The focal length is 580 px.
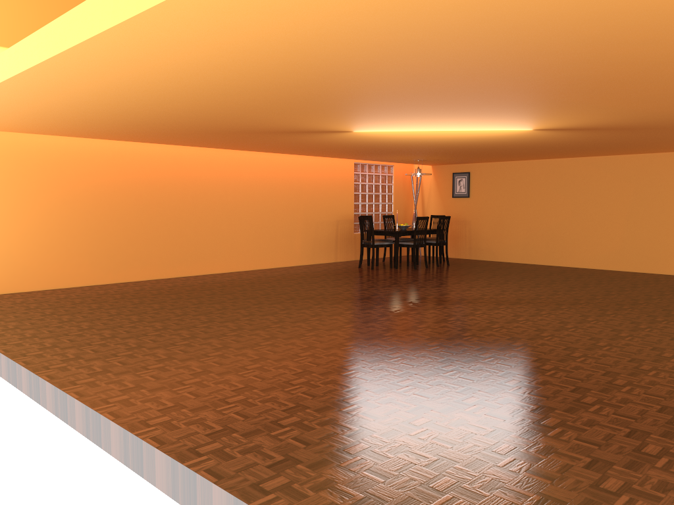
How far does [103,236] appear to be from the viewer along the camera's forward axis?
7.12 metres

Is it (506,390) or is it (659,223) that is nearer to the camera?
(506,390)

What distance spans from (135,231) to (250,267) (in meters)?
1.87

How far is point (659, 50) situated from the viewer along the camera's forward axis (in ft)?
9.13

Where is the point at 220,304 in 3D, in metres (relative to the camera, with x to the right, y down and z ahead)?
(-1.15, 0.51, 5.76)

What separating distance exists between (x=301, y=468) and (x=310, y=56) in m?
1.92

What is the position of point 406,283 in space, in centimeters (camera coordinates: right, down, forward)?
(86, 39, 726)

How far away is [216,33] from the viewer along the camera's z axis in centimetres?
251

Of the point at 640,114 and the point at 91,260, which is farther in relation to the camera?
the point at 91,260

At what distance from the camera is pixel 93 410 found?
9.16ft

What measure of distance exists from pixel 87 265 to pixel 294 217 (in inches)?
130

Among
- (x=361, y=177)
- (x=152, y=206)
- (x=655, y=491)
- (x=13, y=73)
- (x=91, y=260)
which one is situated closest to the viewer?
(x=655, y=491)

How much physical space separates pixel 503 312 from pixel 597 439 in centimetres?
292

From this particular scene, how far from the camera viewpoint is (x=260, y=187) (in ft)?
28.7

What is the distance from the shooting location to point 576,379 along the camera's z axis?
3.28m

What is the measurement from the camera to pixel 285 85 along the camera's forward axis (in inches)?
142

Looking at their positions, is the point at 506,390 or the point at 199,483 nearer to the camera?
the point at 199,483

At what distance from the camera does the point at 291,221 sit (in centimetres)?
921

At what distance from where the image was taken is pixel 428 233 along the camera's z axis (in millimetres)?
9441

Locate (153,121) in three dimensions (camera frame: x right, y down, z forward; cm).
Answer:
(-162, -116, 517)

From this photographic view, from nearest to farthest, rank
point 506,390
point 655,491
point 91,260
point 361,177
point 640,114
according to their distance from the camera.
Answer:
point 655,491 < point 506,390 < point 640,114 < point 91,260 < point 361,177

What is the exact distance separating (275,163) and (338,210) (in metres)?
1.55

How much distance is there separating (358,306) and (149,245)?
3.30 m
